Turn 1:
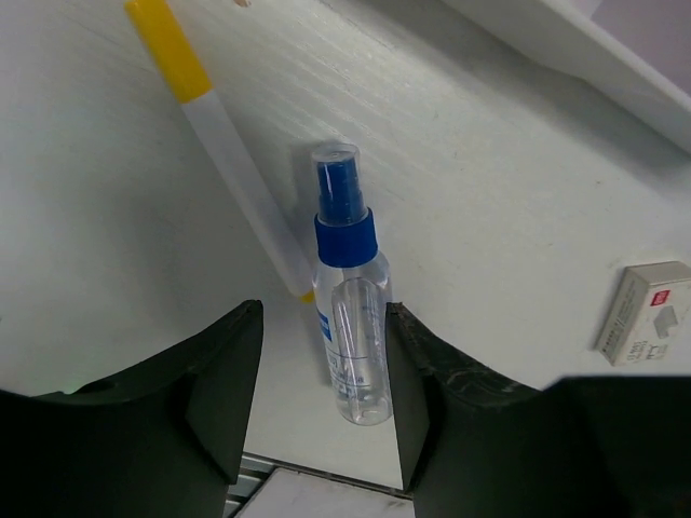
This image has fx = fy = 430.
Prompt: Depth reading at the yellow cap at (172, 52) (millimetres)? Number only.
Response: 131

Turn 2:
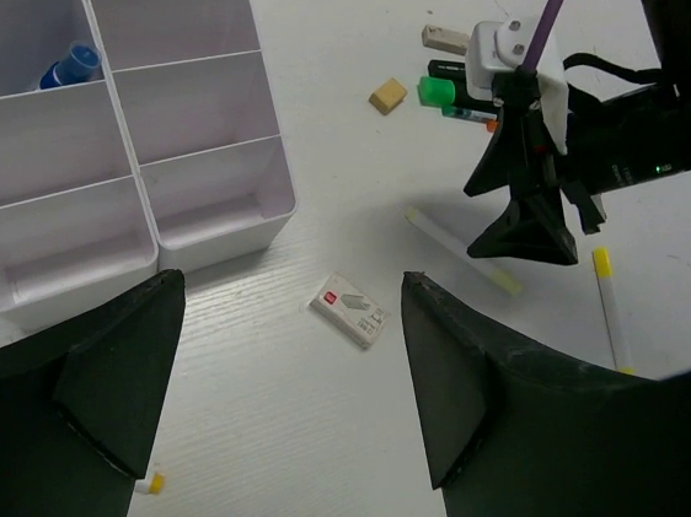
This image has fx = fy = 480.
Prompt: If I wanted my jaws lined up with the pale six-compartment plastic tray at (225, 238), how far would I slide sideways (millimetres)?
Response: 49 to the left

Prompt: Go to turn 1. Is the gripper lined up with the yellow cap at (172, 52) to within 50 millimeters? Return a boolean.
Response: False

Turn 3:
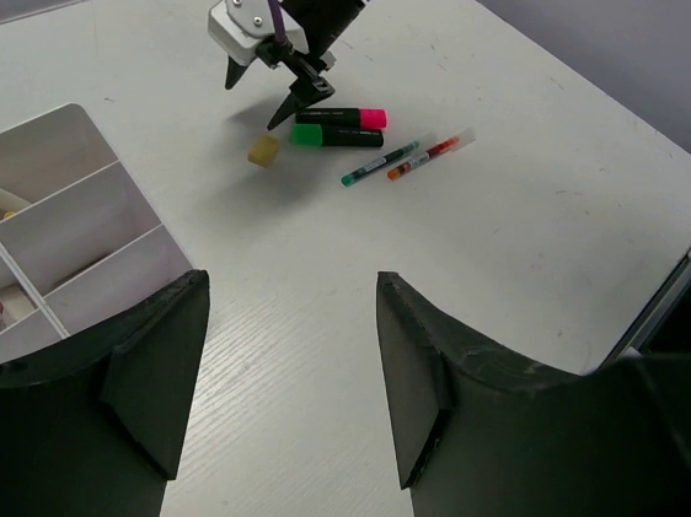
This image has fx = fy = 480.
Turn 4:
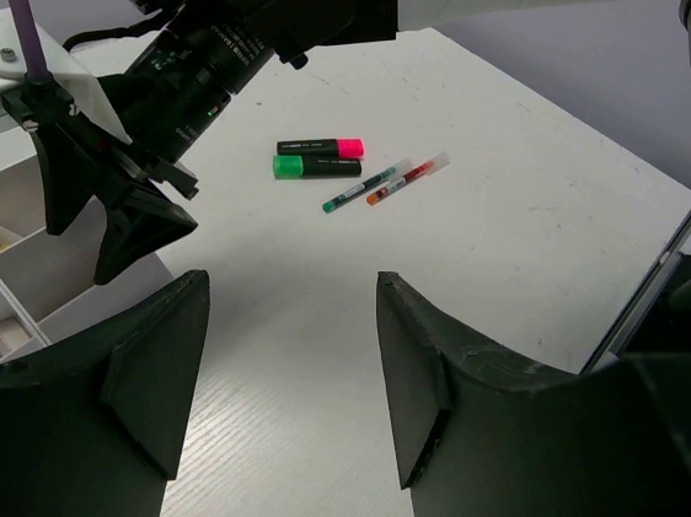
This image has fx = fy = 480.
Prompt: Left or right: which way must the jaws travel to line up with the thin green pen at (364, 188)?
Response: right

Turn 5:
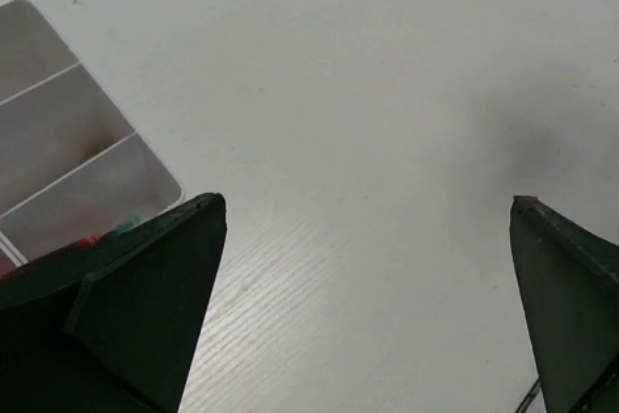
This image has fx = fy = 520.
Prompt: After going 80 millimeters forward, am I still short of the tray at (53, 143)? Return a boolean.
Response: True

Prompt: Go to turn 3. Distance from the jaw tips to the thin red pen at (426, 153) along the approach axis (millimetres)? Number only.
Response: 338

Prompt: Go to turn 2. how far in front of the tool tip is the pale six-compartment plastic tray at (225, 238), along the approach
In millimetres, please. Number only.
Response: 110

